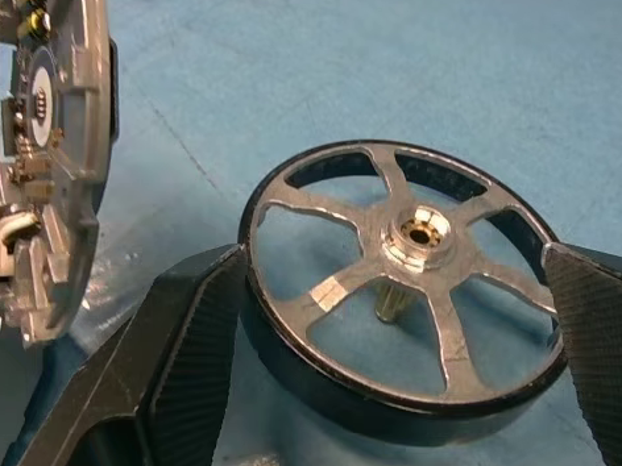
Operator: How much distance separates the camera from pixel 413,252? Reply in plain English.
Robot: Seen from the camera, pixel 413,252 lies at a depth of 4.9 inches.
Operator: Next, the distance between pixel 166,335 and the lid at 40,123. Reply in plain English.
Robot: From pixel 166,335 to the lid at 40,123 it is 2.6 inches.
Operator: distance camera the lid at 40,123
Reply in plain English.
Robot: Seen from the camera, the lid at 40,123 lies at a depth of 4.3 inches.
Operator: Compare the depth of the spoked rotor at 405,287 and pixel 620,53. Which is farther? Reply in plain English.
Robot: In this photo, of the spoked rotor at 405,287 and pixel 620,53, the more distant one is pixel 620,53.
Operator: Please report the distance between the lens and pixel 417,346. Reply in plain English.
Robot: Relative to the camera, pixel 417,346 sits at a depth of 5.6 inches.
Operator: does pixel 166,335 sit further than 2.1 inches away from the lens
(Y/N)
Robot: Y.
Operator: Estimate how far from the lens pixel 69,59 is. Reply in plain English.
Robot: As far as I can tell, pixel 69,59 is 3.6 inches from the camera.
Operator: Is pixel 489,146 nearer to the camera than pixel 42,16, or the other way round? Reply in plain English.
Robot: Of the two, pixel 42,16 and pixel 489,146, the one nearest the camera is pixel 42,16.
